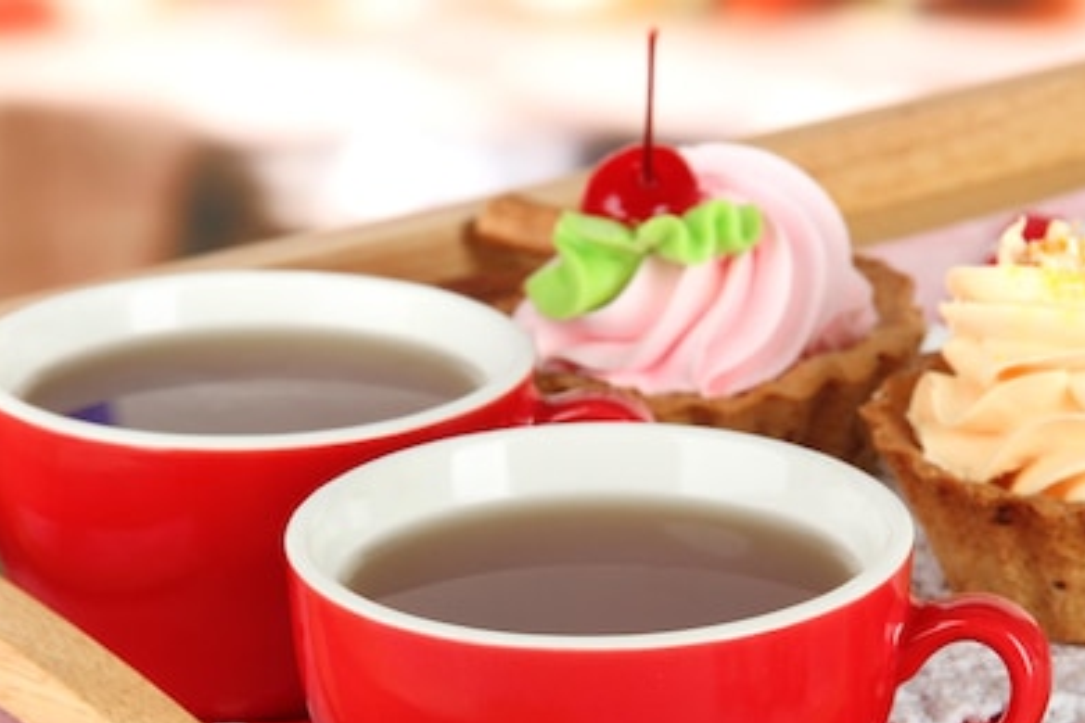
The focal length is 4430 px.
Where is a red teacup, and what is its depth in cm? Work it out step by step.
Location: (621, 707)
Opposite edges: (299, 652), (1050, 685)
Apparent span = sqrt((1050 - 299)^2 + (685 - 652)^2) = 752 px
Actual span: about 11.3 cm
Distance from the camera = focal length * actual span / apparent span = 4430 * 11.3 / 752 = 66.6 cm
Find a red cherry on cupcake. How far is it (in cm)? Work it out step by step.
Location: (641, 173)
Opposite edges: (630, 223), (657, 31)
Apparent span = sqrt((657 - 630)^2 + (223 - 31)^2) = 194 px
Actual span: about 3.6 cm
Distance from the camera = focal length * actual span / apparent span = 4430 * 3.6 / 194 = 82.2 cm
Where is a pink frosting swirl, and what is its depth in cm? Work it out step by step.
Location: (724, 293)
Opposite edges: (543, 365), (847, 232)
Apparent span = sqrt((847 - 543)^2 + (365 - 232)^2) = 332 px
Actual span: about 6.2 cm
Distance from the camera = focal length * actual span / apparent span = 4430 * 6.2 / 332 = 82.7 cm
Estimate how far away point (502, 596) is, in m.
0.685
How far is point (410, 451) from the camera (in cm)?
70.4
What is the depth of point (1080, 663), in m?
0.774
